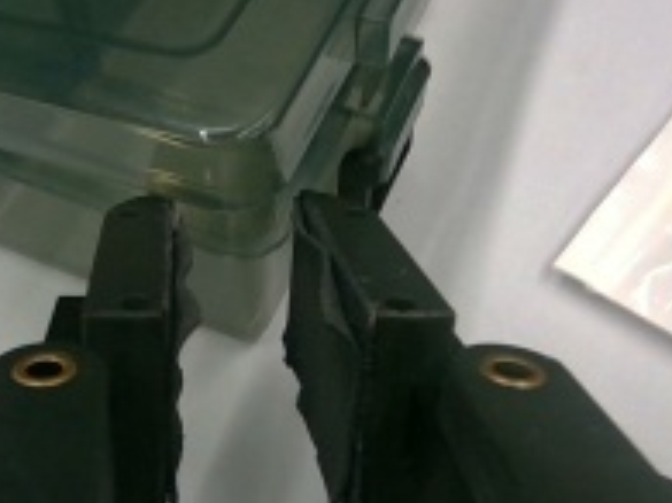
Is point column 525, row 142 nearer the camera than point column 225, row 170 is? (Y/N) N
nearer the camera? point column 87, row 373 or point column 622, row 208 point column 87, row 373
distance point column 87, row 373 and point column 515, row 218 around 10.2 centimeters
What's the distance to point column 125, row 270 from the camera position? around 7.9 centimeters
